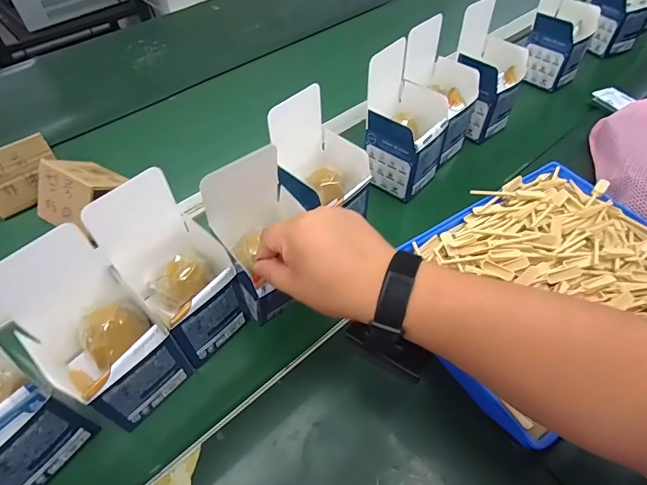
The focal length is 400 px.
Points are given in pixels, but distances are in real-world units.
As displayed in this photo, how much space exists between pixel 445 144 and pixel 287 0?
65.4 centimetres

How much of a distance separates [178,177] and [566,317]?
27.25 inches

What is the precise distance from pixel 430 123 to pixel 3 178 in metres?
0.596

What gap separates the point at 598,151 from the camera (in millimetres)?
620

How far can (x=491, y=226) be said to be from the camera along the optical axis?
1.630ft

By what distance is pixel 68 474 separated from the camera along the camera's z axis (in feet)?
1.244

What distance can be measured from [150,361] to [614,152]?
65.9 centimetres

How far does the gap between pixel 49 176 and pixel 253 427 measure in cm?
42.6

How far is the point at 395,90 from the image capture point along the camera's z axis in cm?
56.0

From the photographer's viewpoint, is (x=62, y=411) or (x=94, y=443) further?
(x=94, y=443)

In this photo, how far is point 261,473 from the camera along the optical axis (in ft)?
1.204

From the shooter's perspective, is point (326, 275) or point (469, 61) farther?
point (469, 61)

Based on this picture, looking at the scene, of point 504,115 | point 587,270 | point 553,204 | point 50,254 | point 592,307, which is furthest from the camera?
point 504,115

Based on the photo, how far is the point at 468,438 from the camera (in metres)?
0.374

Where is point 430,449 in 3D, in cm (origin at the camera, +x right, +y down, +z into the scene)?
(9.9, 19.3, 37.7)

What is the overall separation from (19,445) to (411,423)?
1.103ft

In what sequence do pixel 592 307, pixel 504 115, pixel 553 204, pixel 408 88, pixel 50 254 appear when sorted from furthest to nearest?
pixel 504 115 > pixel 408 88 > pixel 553 204 > pixel 50 254 > pixel 592 307

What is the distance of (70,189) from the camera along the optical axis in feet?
1.724

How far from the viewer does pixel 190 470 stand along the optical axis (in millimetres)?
369

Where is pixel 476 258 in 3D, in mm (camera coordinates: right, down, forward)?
(176, 18, 467)

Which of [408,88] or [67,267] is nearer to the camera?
[67,267]

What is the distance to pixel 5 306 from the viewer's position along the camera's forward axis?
316mm

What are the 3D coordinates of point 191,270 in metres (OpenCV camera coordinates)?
(-0.131, 0.028, 0.399)
